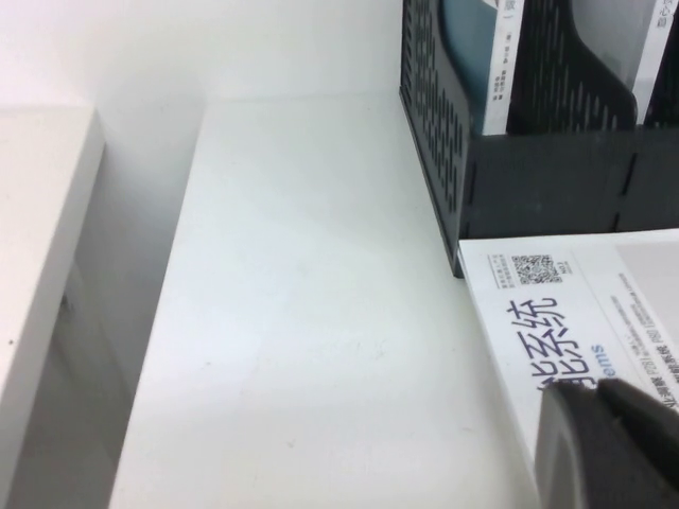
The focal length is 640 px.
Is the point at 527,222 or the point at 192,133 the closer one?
the point at 527,222

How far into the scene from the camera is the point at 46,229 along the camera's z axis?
461 millimetres

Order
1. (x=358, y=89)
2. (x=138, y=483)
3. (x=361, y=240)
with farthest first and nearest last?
(x=358, y=89) → (x=361, y=240) → (x=138, y=483)

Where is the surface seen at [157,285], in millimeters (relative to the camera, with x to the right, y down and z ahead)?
(-199, 25, 717)

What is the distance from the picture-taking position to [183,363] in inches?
13.55

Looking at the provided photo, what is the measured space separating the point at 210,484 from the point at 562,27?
365 mm

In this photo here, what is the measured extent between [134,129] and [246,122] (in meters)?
0.113

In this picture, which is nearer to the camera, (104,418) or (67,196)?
(67,196)

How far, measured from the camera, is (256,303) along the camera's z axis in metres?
0.380

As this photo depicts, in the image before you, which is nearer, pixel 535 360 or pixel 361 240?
pixel 535 360

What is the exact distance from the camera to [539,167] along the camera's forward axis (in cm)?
35.0

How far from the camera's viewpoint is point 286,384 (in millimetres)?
330

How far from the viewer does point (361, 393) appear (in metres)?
0.324

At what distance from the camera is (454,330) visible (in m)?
0.357

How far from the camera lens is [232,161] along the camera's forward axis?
513mm

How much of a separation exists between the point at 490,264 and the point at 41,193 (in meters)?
0.345

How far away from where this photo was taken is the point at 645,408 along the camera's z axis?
0.319ft

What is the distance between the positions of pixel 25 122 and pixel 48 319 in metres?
0.247

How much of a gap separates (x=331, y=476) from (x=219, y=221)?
0.719 ft

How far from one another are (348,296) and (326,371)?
2.39 inches

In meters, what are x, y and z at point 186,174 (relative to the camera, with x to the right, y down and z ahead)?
(-0.147, -0.088, 0.633)

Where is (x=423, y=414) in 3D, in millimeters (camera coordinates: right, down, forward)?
(43, 74, 313)

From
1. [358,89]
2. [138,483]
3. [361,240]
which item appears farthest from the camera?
[358,89]
